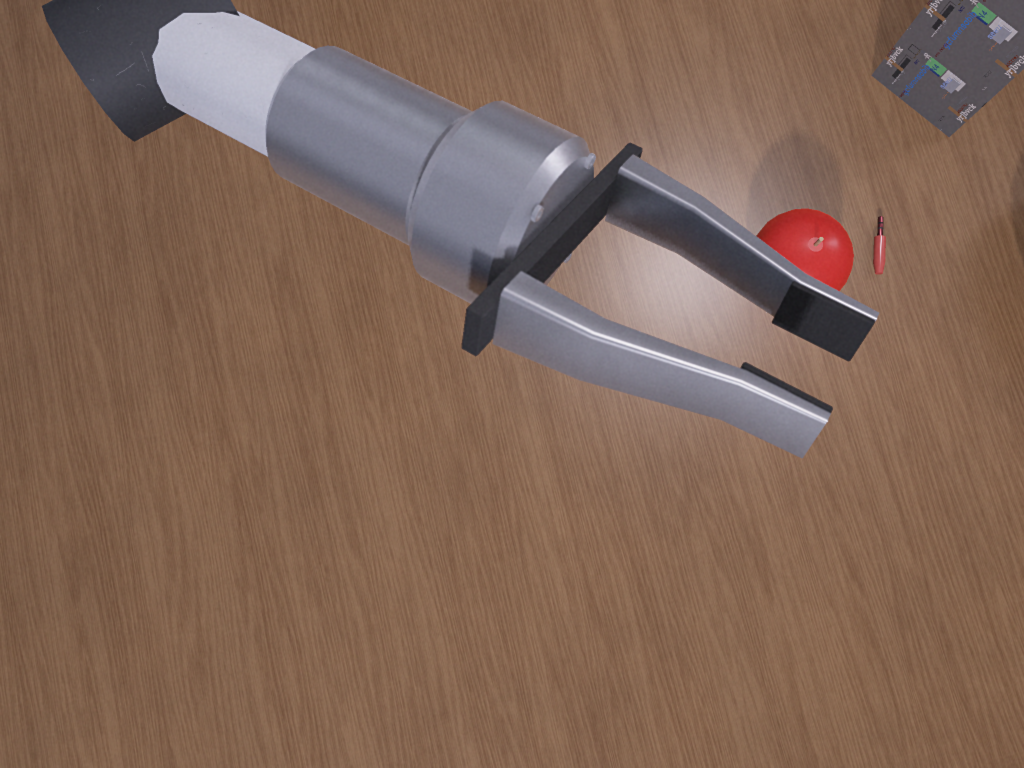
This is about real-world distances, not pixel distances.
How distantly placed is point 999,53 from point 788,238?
15.4 cm

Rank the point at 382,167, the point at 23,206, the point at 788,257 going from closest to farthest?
1. the point at 382,167
2. the point at 788,257
3. the point at 23,206

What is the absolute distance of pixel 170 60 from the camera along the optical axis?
1.017 ft

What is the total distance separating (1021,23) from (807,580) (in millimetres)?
335

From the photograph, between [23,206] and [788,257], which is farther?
[23,206]

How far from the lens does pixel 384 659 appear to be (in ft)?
1.769

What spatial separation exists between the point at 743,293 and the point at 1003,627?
0.372 m

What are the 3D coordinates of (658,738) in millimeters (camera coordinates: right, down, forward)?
(88, 212, 530)

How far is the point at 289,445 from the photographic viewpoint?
0.561m

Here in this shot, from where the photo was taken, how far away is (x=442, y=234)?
0.272m

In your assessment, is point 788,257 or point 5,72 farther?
point 5,72

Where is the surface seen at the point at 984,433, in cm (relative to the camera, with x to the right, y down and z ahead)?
(29.7, 3.1, 55.7)

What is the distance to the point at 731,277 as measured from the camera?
0.298 meters

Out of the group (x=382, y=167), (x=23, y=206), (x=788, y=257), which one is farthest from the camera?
(x=23, y=206)

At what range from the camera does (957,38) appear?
1.699 ft

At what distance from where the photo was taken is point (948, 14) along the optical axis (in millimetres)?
509

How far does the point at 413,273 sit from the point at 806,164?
270 millimetres

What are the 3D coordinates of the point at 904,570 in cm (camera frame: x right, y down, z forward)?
(24.1, 11.5, 54.4)

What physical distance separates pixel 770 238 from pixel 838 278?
0.046m

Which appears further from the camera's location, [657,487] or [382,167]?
[657,487]

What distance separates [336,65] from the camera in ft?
0.965

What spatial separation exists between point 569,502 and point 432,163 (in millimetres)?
321

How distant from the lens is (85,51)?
1.006 ft
